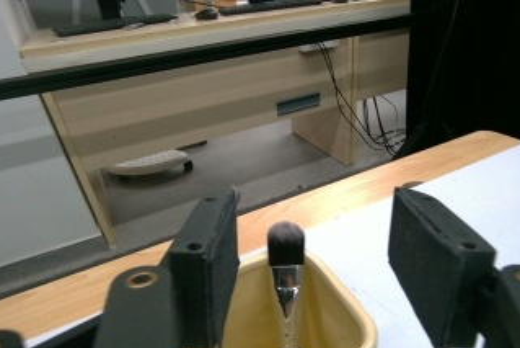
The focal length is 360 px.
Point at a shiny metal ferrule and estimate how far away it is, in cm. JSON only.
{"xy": [287, 273], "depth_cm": 19.1}
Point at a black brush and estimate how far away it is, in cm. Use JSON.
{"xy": [284, 236], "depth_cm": 19.3}
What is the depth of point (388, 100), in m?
1.824
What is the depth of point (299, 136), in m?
2.153
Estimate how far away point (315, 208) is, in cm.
46.6
